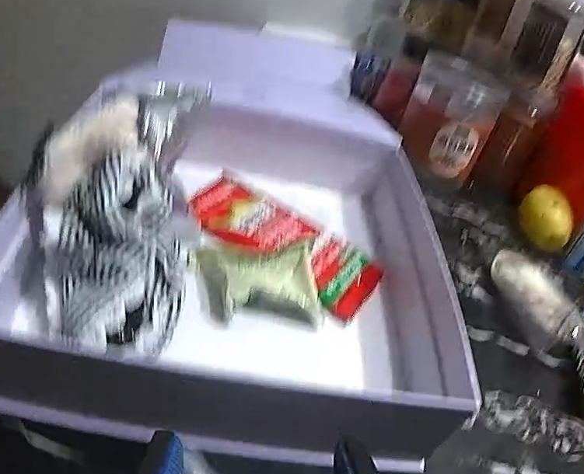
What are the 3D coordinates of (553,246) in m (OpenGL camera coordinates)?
(0.241, 0.000, -0.395)

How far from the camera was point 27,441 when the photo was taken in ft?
0.561

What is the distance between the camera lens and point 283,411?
0.177 meters

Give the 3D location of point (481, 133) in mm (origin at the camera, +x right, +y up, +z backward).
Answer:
(172, 100, -407)

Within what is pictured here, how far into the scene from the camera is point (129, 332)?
19.2 cm

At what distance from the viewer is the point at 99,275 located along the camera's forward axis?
193 millimetres

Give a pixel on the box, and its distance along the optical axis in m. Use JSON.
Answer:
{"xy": [435, 340], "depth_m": 0.232}

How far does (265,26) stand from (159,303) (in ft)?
1.618

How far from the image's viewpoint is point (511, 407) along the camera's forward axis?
0.849 ft

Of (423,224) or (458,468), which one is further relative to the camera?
(423,224)

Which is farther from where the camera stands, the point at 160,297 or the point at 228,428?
the point at 160,297

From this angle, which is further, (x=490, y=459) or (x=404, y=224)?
(x=404, y=224)

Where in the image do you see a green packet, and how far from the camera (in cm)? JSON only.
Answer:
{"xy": [264, 286], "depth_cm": 25.4}

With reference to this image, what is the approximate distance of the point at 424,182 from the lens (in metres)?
0.437

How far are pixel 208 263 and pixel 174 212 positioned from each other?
41 millimetres

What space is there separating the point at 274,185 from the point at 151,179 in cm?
15.6

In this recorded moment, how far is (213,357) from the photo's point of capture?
0.230 m

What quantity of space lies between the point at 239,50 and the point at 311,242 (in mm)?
328

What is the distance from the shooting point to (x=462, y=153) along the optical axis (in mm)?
415

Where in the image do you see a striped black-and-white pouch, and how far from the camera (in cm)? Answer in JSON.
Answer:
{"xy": [116, 255], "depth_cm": 19.5}
